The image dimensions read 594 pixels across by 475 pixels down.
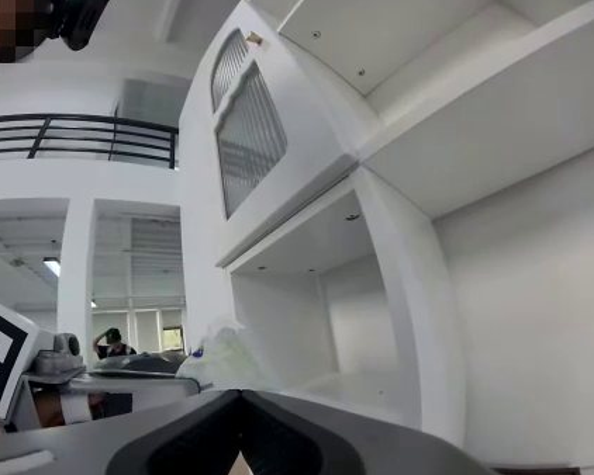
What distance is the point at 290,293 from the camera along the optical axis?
43.2 centimetres

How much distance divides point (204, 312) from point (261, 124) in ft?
3.603

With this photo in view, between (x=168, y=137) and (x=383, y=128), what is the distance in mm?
2875

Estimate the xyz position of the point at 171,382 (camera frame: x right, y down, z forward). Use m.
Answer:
(-0.093, 0.111, 0.119)

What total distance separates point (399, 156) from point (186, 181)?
5.854 feet

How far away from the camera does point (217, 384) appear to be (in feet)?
0.456

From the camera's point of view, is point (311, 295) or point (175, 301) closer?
point (311, 295)

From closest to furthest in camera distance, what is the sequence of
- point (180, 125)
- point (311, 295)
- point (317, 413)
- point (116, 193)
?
1. point (317, 413)
2. point (311, 295)
3. point (116, 193)
4. point (180, 125)

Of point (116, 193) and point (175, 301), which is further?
point (175, 301)

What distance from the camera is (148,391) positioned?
9.9 centimetres

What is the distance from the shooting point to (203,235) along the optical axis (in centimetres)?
118.7

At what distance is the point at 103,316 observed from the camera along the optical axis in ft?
10.464

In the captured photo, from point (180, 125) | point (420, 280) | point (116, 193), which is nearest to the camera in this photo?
point (420, 280)

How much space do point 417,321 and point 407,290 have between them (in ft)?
0.082

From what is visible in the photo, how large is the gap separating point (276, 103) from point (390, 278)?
252mm

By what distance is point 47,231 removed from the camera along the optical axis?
59.21 inches

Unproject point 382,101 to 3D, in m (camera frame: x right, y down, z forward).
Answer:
(0.192, -0.294, 0.443)

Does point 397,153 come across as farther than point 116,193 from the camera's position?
No

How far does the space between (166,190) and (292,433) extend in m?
2.184

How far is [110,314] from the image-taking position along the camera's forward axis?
10.903 feet

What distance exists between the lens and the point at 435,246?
296 mm

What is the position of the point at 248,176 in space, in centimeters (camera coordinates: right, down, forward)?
(-6.9, -9.3, 31.4)

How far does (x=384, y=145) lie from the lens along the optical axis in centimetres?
17.7
